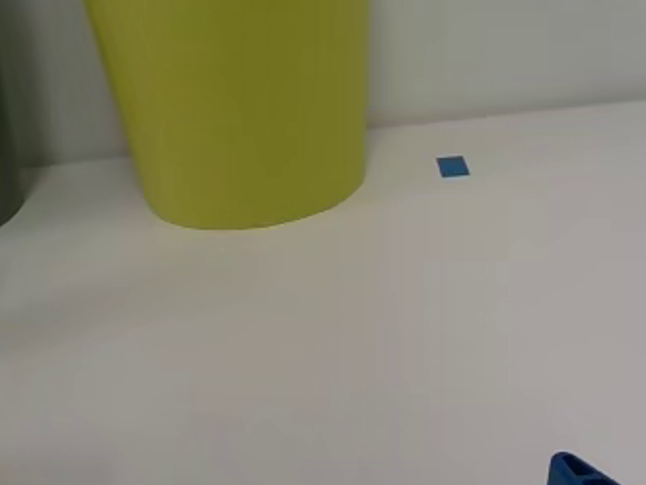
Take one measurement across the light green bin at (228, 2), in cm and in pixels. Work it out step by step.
Actual size: about 16.6 cm
Edges: (98, 41), (367, 0)
Size in pixels = sqrt((367 - 98)^2 + (41 - 0)^2) = 272 px
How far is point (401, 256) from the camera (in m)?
0.43
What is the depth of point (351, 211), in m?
0.49
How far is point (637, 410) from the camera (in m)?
0.29
